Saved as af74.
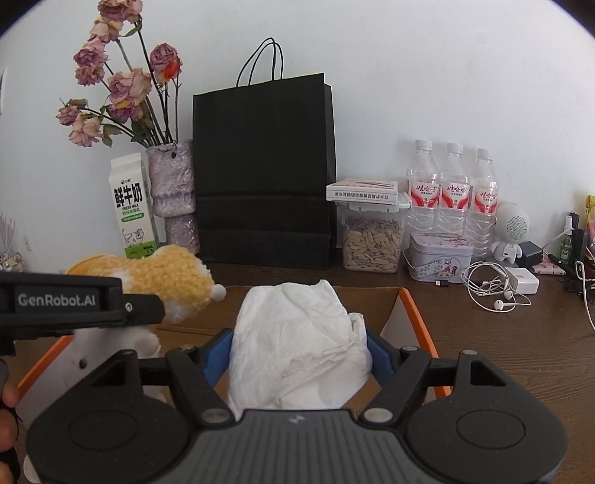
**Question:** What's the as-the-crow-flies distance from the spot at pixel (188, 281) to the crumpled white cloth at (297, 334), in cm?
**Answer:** 9.7

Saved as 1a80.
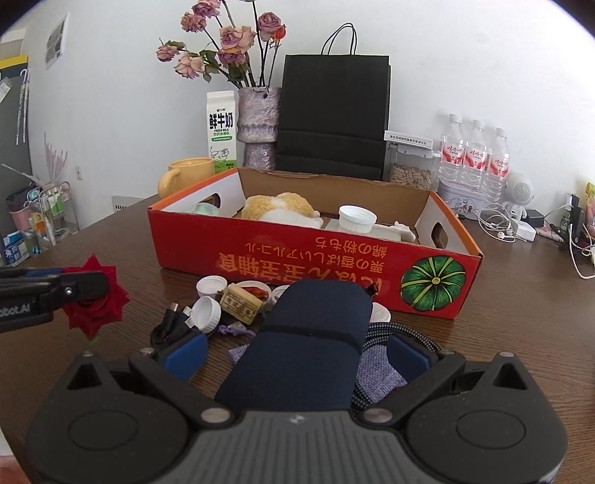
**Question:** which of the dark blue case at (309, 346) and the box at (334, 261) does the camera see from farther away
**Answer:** box

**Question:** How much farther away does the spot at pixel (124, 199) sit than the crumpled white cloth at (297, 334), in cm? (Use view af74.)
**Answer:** 33.0

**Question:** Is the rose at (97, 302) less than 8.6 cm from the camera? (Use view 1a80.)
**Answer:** No.

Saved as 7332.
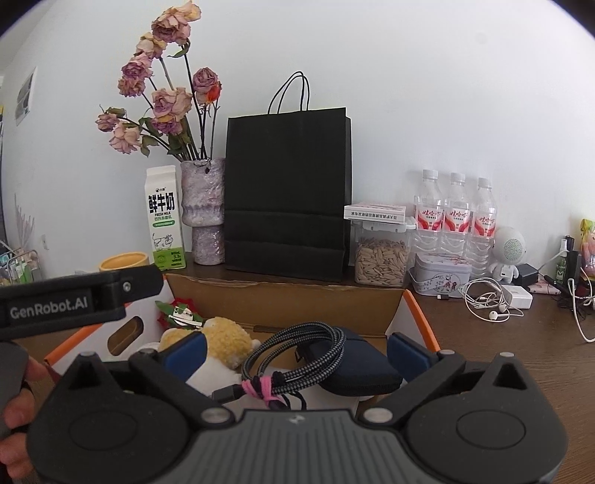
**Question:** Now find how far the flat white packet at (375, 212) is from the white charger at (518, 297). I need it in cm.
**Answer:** 31.7

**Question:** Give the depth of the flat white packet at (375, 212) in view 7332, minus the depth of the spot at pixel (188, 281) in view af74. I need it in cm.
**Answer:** 23.8

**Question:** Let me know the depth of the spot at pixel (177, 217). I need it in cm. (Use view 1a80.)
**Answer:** 24.9

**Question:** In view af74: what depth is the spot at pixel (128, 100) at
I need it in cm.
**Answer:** 33.9

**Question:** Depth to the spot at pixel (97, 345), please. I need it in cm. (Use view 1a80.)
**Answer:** 18.6

